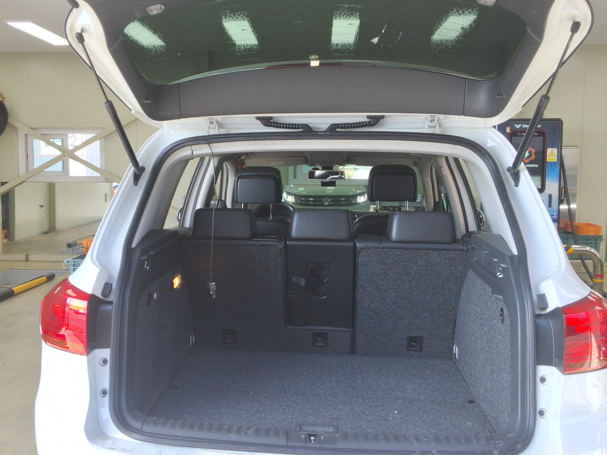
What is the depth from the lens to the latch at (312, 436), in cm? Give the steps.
Edges: (287, 433), (338, 436)
Actual size across the view ≈ 13.4 cm
Apparent size = √((338 − 287)² + (436 − 433)²) = 51 px
Focal length ≈ 620 px
Depth = focal length × actual size / apparent size = 620 × 13.4 / 51 = 162.9 cm
